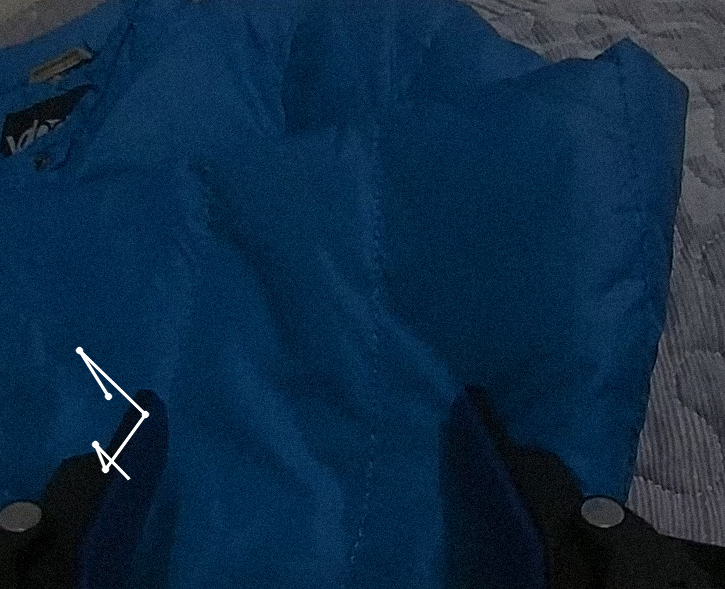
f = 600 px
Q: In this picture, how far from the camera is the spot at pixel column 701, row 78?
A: 16.9 cm
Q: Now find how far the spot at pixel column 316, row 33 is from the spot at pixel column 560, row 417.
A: 14.7 cm
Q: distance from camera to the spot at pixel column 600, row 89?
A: 13.1 cm
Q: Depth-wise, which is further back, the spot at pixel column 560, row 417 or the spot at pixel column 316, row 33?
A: The spot at pixel column 316, row 33
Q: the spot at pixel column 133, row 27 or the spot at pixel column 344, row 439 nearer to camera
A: The spot at pixel column 344, row 439
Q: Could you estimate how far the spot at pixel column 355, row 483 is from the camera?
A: 13.3 cm
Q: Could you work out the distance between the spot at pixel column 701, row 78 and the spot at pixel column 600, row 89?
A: 7.3 cm
